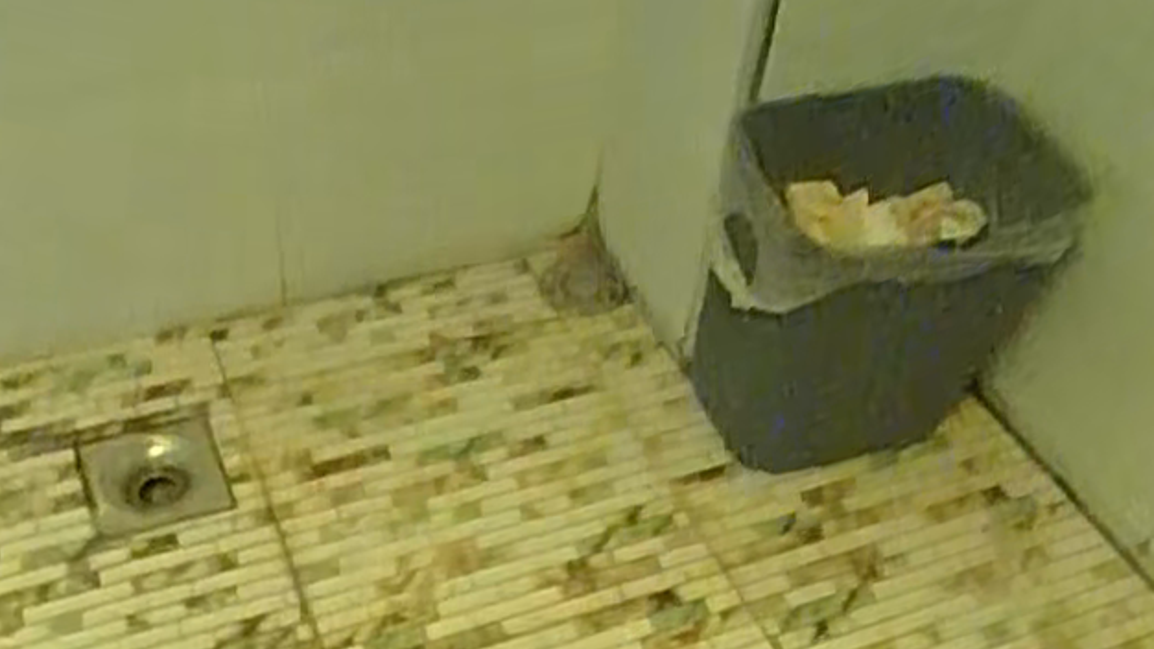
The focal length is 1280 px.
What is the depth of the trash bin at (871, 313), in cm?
98.5
